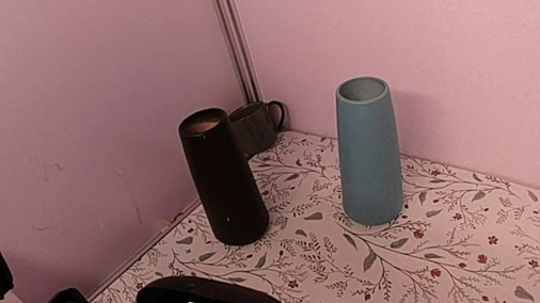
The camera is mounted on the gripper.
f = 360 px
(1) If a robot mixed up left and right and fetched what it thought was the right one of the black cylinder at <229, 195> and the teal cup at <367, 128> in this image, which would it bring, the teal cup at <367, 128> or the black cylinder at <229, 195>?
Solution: the black cylinder
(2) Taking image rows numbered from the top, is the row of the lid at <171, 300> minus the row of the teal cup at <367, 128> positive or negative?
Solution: positive
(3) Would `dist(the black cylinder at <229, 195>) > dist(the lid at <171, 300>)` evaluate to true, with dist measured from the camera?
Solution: yes
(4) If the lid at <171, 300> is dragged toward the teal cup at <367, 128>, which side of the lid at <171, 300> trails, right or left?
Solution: left
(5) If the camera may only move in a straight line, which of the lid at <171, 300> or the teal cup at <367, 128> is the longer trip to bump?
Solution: the teal cup
